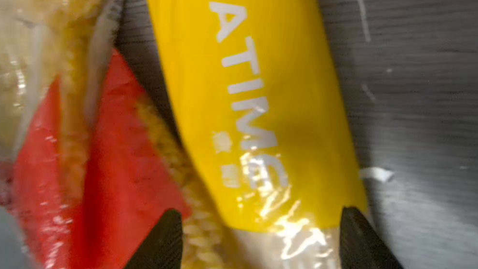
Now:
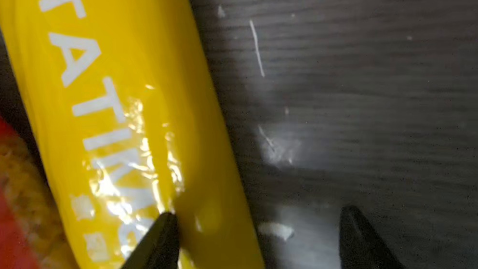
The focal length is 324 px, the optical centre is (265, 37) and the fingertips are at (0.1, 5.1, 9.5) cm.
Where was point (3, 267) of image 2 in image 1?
[153, 190]
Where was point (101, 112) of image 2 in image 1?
[242, 65]
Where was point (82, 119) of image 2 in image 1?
[228, 69]
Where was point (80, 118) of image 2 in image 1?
[227, 68]
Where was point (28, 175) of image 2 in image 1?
[162, 127]
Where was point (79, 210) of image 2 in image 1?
[219, 144]
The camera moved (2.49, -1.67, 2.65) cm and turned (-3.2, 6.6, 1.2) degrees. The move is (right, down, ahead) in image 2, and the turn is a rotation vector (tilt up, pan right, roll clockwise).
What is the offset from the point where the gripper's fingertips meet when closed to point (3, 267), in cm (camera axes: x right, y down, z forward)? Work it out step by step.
Match in image 1: (153, 190)
Lens distortion: small
Without the rotation = (153, 190) rotated by (3.2, -6.6, -1.2) degrees = (116, 178)
Shift in x = 116 - 3 = 113 px
Pixels from centre = 116 - 265 = -149 px
Depth = (focal length * move right - pixels from centre * move ahead) / shift = (324 * 2.49 - (-149) * 2.65) / 113 = (806.76 - (-394.85)) / 113 = 1201.61 / 113 = 10.6 cm
Right of the camera ≈ -8.6 cm
Down from the camera ≈ 7.0 cm
From the fingertips = (right, down, depth) - fingertips = (-8.6, 7.0, 10.6) - (0.1, 5.1, 9.5) = (-8.7, 1.9, 1.1) cm
Between the fingers? no
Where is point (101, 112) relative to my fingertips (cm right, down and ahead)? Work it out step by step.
Match in image 1: (242, 65)
Lens distortion: small
Without the rotation = (242, 65) rotated by (3.2, -6.6, -1.2) degrees = (205, 48)
Shift in x = 205 - 101 = 104 px
Pixels from centre = 205 - 265 = -60 px
Depth = (focal length * move right - pixels from centre * move ahead) / shift = (324 * 2.49 - (-60) * 2.65) / 104 = (806.76 - (-159)) / 104 = 965.76 / 104 = 9.3 cm
Right of the camera ≈ -4.7 cm
Down from the camera ≈ 2.0 cm
From the fingertips = (right, down, depth) - fingertips = (-4.7, 2.0, 9.3) - (0.1, 5.1, 9.5) = (-4.8, -3.1, -0.2) cm
Between the fingers? no
